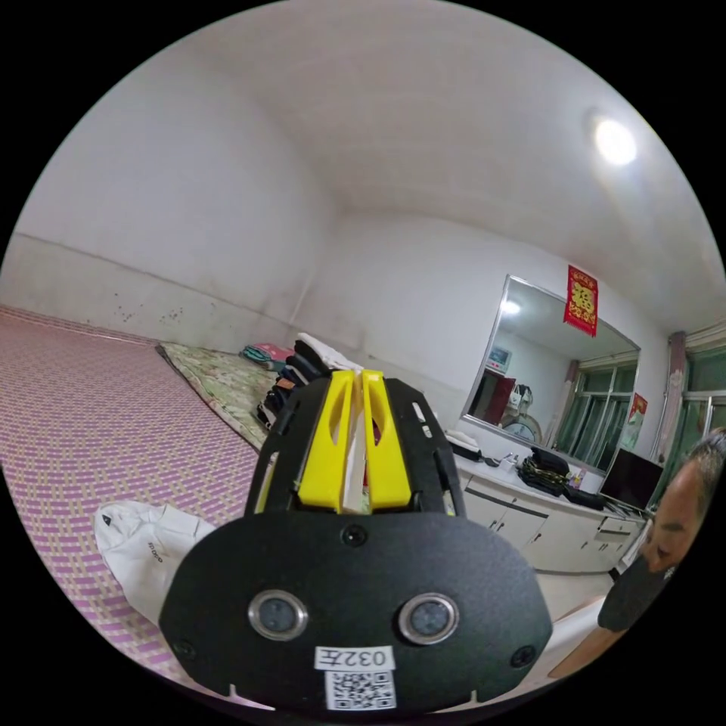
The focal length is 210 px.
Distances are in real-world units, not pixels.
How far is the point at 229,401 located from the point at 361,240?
2521 mm

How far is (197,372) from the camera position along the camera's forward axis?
1.224 meters

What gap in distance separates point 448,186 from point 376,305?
5.232ft

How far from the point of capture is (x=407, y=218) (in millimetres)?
2318

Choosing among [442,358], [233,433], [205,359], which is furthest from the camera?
[442,358]

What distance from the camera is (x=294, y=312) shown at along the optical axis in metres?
2.770

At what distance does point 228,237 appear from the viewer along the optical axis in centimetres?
160.7

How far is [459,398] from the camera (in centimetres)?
207.8

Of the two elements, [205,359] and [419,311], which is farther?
[419,311]

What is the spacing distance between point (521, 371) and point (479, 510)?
58.70 inches

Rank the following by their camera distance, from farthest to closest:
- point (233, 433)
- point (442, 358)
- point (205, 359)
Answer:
point (442, 358) > point (205, 359) > point (233, 433)

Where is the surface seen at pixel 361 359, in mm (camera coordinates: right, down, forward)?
(-41, -127, 2441)

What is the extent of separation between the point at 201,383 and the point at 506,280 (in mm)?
2920

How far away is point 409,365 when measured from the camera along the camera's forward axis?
89.31 inches

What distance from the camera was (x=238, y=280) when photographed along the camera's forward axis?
1913 mm

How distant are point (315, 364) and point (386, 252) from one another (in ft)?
6.615

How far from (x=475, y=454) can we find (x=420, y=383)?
0.909 m

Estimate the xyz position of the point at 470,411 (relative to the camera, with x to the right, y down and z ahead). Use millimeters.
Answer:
(1132, 435, 2116)

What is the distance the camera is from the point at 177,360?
4.083 ft

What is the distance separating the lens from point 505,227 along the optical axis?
1748mm

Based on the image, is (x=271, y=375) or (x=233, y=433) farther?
(x=271, y=375)

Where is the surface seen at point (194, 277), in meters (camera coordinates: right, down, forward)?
(-1.595, -0.867, 1.495)

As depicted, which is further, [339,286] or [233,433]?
[339,286]
